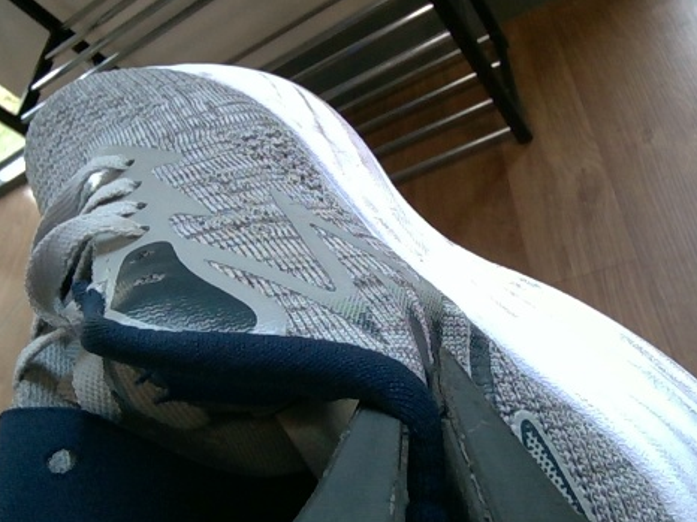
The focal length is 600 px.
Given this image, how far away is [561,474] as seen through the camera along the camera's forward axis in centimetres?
9.9

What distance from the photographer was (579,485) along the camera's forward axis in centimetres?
9.7

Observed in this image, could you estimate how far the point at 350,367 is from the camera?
79 millimetres

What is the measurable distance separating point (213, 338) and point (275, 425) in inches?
1.03

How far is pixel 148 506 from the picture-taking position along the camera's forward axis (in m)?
0.121

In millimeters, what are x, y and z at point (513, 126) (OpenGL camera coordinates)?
(189, 154, -666)

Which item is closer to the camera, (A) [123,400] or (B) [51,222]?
(A) [123,400]

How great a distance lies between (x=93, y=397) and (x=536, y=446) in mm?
83

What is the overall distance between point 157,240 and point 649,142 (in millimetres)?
625

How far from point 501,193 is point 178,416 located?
24.26 inches

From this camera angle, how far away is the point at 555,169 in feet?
2.157

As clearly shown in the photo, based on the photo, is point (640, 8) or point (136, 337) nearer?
point (136, 337)

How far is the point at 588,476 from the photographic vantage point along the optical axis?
0.320 ft

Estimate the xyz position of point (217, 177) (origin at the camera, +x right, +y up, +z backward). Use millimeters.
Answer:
(-30, 19, -137)

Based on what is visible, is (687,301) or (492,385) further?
(687,301)

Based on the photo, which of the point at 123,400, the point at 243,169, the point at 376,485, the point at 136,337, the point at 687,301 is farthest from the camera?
the point at 687,301

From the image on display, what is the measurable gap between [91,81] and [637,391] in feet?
0.604

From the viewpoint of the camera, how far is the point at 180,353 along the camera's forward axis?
0.275 feet

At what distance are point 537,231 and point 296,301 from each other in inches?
22.99

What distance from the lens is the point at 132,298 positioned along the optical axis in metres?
0.098

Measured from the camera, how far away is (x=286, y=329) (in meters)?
0.089

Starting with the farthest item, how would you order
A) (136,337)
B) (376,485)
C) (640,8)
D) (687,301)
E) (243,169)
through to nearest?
(640,8)
(687,301)
(243,169)
(136,337)
(376,485)

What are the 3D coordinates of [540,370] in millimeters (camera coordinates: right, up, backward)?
(35, -20, -109)
